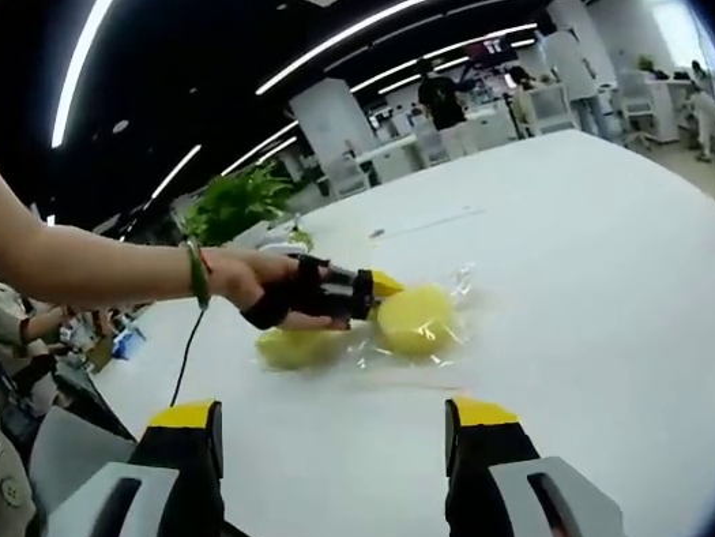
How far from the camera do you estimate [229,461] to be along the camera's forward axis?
0.238 m

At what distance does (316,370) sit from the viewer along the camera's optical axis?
331 millimetres

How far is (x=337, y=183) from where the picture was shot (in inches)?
149.19

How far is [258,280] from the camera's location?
0.287m

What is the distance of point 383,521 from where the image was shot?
0.462 feet

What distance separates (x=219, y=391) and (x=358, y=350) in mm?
229

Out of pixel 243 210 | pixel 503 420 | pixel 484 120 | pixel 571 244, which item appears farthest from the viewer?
pixel 484 120

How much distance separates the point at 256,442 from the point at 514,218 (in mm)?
491

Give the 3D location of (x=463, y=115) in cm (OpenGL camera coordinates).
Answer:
(109.5, 153.9, -246.9)

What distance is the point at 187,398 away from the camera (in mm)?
386

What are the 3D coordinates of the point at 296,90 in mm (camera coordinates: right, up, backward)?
(-1120, 3502, -4775)

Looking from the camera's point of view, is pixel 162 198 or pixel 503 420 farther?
pixel 162 198

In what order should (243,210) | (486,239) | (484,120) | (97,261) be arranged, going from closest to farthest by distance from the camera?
(97,261) → (486,239) → (243,210) → (484,120)

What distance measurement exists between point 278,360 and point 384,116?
5814 millimetres

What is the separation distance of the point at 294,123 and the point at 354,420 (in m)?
5.810

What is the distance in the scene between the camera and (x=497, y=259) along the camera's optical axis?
35.9 cm

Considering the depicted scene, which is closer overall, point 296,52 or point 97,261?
point 97,261

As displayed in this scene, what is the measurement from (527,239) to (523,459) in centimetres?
37.5

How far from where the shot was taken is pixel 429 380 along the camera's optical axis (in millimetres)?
245

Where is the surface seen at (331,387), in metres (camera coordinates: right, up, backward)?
(-0.027, -0.130, -0.294)

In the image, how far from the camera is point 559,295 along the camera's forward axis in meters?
0.249

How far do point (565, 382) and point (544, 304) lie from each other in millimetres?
100

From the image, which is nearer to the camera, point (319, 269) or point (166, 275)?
point (166, 275)
